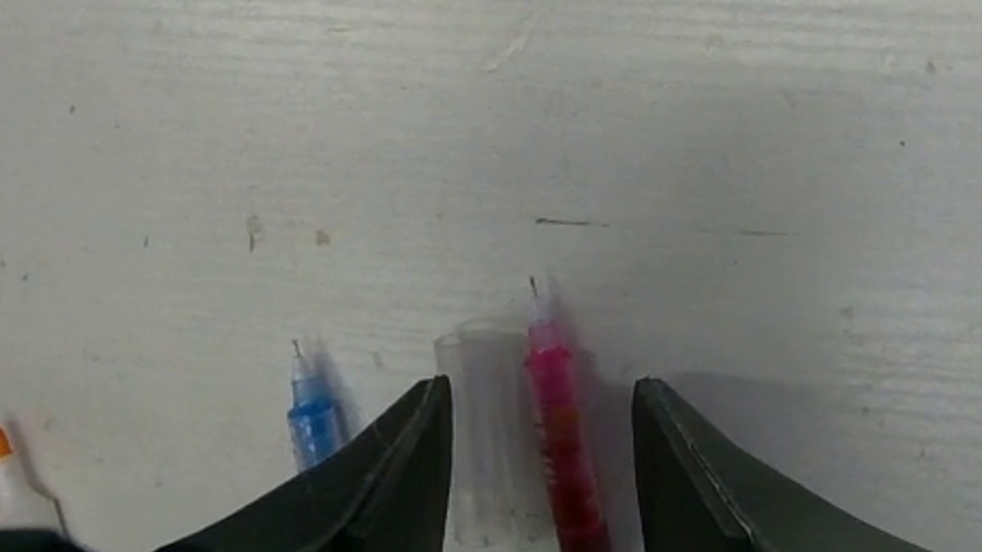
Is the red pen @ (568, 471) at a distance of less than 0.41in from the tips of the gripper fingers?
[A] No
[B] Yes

[A] No

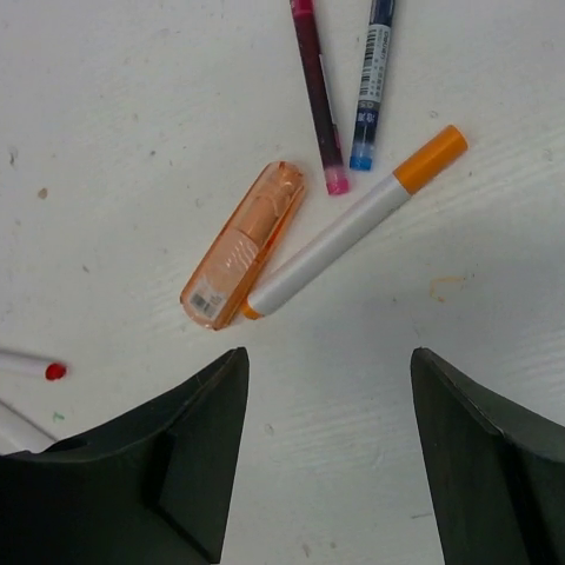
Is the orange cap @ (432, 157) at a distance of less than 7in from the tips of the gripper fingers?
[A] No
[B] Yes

[B] Yes

